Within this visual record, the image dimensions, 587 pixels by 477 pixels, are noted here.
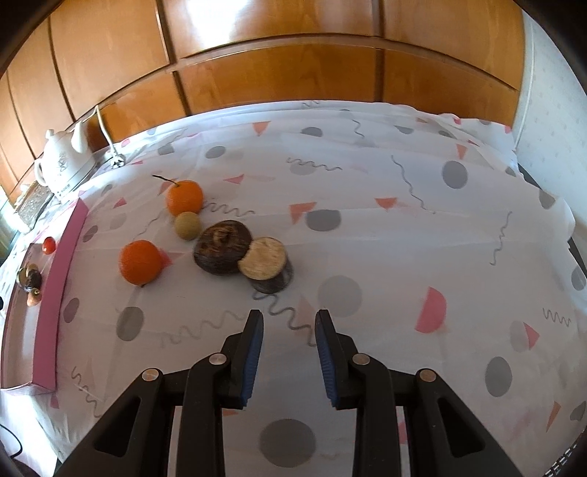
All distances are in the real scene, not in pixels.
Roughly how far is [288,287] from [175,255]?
0.105 metres

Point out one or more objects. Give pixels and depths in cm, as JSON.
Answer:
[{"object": "small tan fruit", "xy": [188, 226], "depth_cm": 18.3}, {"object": "dark disc-shaped fruit", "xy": [222, 251], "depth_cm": 15.4}, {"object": "patterned tablecloth", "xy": [367, 183], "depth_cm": 21.9}]

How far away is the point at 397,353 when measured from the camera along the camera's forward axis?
11.6 centimetres

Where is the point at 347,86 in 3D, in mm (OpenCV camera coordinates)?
(107, -310, 315)

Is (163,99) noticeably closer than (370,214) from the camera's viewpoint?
No

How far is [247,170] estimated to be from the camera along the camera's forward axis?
25.1 centimetres

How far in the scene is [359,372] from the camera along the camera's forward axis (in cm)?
7.0

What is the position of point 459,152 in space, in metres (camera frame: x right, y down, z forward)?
(0.253, -0.154, 0.237)

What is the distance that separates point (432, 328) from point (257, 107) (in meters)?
0.420

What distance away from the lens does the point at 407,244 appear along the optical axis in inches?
6.47

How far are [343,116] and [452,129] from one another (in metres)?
0.199

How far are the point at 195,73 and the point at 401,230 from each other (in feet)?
1.460

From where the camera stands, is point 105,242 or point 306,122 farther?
point 306,122

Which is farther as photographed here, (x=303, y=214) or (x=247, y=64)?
(x=247, y=64)

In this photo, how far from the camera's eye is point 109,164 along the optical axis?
375 mm

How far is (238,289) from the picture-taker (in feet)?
0.518

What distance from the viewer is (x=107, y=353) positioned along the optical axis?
12.4 cm

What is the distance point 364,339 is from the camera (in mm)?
125
